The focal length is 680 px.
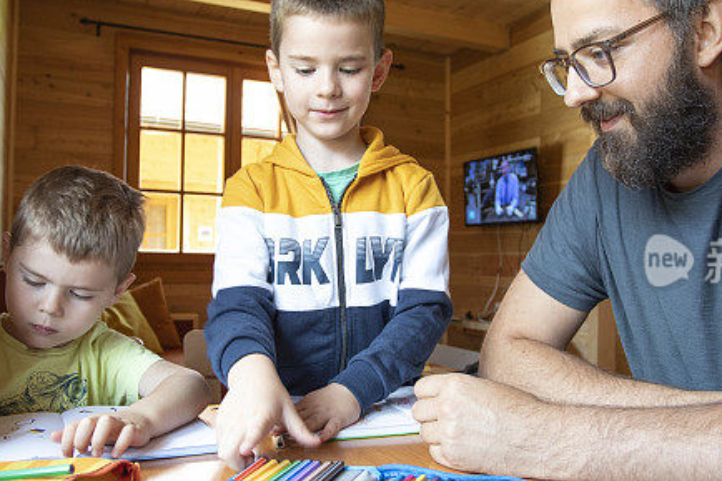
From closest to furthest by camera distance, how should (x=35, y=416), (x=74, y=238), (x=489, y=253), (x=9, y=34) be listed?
(x=35, y=416), (x=74, y=238), (x=9, y=34), (x=489, y=253)

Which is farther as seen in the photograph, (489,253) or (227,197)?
(489,253)

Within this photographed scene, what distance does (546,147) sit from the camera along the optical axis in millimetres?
5233

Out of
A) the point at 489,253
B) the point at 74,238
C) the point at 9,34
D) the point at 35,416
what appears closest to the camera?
the point at 35,416

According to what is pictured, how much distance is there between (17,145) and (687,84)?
474 centimetres

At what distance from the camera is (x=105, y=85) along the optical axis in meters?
5.07

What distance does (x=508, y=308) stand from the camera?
127cm

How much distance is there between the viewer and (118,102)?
506 centimetres

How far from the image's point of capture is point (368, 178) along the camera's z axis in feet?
4.20

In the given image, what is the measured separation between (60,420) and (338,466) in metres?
0.48

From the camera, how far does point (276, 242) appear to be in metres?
1.22

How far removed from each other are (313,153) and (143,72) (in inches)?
172

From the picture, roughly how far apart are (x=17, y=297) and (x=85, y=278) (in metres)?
0.13

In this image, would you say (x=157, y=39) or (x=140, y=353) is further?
(x=157, y=39)

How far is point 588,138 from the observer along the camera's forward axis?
4.70 meters

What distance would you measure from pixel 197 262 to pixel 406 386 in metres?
4.21

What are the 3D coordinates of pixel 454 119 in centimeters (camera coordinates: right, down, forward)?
(87, -112, 633)

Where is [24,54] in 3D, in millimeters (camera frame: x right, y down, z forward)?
(-2404, -1325, 4839)

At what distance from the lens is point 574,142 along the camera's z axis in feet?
16.1

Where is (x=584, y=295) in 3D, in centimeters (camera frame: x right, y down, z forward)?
(40, 10, 123)

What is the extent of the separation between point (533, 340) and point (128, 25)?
4.82 meters

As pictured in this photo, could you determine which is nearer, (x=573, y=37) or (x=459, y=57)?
(x=573, y=37)

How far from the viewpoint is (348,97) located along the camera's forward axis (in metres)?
1.21
